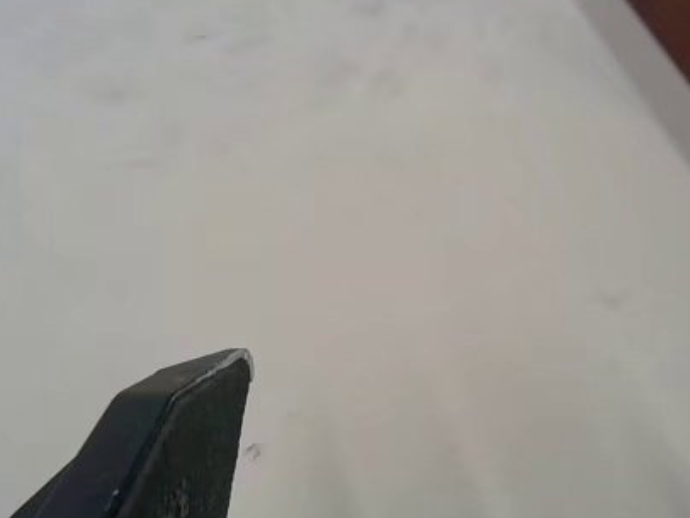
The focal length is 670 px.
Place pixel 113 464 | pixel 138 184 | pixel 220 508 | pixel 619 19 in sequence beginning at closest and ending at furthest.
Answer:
pixel 113 464 < pixel 220 508 < pixel 138 184 < pixel 619 19

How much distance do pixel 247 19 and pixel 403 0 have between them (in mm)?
58

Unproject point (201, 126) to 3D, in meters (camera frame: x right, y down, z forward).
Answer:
(-0.044, -0.041, 0.219)

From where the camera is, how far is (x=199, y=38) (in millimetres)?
246

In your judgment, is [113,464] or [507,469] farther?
[507,469]

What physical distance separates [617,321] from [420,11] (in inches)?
5.66

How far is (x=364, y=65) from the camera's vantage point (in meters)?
0.236

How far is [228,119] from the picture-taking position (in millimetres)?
221

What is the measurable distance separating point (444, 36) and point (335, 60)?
0.041m

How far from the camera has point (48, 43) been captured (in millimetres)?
245

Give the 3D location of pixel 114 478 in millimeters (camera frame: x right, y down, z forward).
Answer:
(-21, 20, 64)

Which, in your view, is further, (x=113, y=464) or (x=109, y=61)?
(x=109, y=61)

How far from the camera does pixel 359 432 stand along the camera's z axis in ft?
0.504

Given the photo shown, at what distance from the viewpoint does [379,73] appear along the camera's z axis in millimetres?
233

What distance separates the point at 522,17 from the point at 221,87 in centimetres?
11.4

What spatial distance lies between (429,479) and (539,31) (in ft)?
0.573

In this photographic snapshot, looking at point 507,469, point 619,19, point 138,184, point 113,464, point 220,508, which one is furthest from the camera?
point 619,19

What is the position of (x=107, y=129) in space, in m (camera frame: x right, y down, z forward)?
(-0.072, -0.039, 0.219)

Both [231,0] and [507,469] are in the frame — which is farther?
[231,0]

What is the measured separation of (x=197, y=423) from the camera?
7.9cm

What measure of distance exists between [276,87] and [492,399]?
0.129 metres

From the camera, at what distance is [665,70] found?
233 mm

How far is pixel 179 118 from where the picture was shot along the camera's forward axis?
8.73 inches
